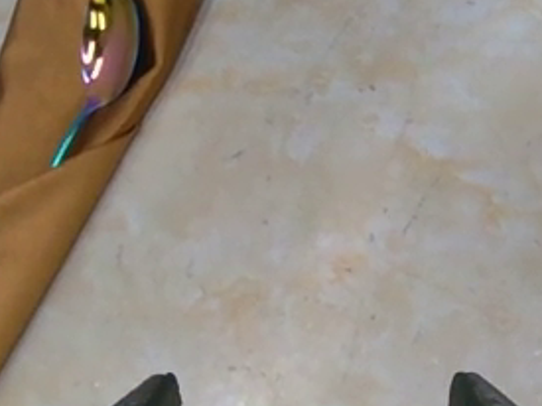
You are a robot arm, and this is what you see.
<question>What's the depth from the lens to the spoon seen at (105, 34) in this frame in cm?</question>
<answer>roughly 38 centimetres</answer>
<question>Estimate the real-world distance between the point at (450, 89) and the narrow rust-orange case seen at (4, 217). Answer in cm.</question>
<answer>roughly 21 centimetres</answer>
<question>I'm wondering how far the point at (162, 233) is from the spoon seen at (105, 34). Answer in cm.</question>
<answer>roughly 9 centimetres</answer>
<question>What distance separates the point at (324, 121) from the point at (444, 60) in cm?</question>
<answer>roughly 5 centimetres</answer>
